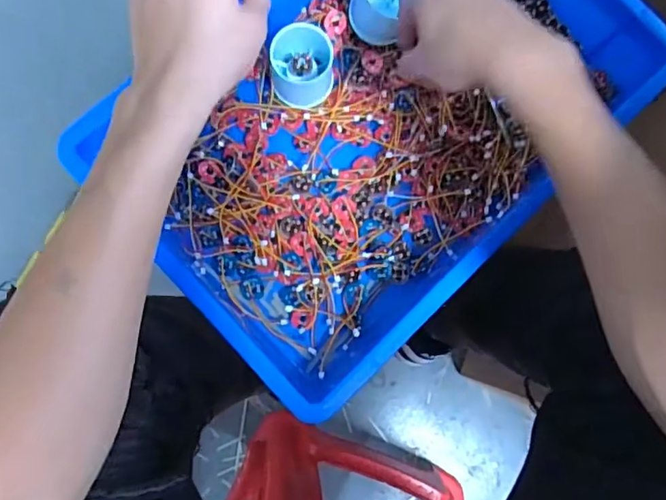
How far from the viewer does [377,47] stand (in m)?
0.49

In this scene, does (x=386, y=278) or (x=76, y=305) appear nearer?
(x=76, y=305)

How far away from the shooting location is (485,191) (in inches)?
18.72

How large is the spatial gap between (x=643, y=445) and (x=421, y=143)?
28.9 cm

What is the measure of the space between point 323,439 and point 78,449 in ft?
2.02

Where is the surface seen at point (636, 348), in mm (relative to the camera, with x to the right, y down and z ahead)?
(151, 49, 270)

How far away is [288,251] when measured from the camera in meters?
0.47

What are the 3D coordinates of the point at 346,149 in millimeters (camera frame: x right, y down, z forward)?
(12, -91, 492)

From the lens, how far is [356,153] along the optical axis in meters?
0.49

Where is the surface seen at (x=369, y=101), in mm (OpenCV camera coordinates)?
(33, -135, 493)

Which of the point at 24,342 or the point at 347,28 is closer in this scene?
the point at 24,342

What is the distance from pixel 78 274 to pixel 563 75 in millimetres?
262

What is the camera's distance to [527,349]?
1.465 feet

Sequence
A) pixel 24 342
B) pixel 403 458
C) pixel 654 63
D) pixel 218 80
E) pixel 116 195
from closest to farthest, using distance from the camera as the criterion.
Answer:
1. pixel 24 342
2. pixel 116 195
3. pixel 218 80
4. pixel 654 63
5. pixel 403 458

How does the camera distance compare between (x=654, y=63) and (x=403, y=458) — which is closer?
(x=654, y=63)

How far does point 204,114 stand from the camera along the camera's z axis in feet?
1.02

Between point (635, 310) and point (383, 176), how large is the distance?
262 millimetres

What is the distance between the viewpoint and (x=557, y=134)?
0.926 feet

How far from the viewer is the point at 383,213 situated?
1.592 feet

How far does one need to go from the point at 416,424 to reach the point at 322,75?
0.64 m

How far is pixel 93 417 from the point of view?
0.27 m

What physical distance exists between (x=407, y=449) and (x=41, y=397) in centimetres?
76.5

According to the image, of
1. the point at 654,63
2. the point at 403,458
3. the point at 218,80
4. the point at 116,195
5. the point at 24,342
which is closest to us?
the point at 24,342
